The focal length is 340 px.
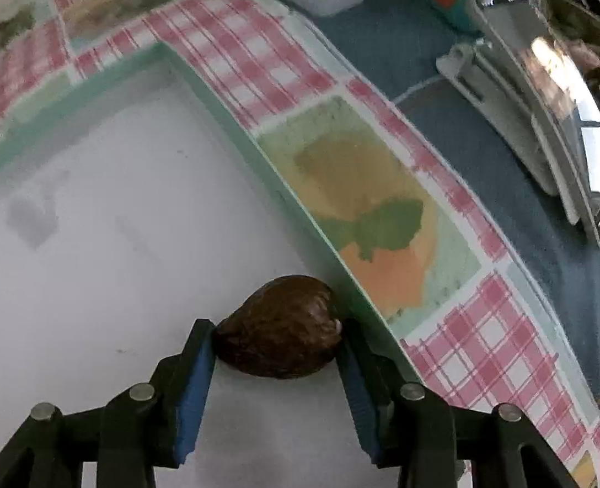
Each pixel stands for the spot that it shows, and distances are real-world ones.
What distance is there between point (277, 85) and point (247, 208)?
0.246ft

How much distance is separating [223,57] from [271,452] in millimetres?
200

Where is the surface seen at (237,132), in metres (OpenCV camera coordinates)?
(-0.029, -0.052, 0.151)

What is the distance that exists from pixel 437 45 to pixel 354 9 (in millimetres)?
64

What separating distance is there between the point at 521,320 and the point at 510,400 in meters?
0.039

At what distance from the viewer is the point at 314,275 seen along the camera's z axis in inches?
5.45

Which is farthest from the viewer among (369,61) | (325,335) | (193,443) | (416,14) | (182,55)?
(416,14)

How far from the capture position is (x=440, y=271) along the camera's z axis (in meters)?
0.144

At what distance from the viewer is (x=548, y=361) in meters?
0.133

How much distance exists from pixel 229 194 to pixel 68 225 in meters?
0.083

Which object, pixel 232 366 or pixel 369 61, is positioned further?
pixel 369 61

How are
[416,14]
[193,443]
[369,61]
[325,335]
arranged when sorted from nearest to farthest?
[193,443], [325,335], [369,61], [416,14]

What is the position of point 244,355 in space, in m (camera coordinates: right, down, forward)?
(-0.018, 0.036, 0.104)

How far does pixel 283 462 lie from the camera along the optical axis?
0.378 feet

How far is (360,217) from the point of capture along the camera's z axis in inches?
5.87

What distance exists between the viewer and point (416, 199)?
154 millimetres

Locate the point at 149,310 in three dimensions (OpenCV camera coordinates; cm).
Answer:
(-6.2, 2.8, 12.9)

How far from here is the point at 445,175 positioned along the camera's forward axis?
0.523 ft

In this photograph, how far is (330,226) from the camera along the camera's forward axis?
146 millimetres

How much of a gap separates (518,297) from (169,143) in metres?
0.190

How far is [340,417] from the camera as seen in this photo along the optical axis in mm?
122

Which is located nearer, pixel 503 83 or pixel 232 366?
pixel 232 366

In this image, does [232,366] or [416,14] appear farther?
[416,14]
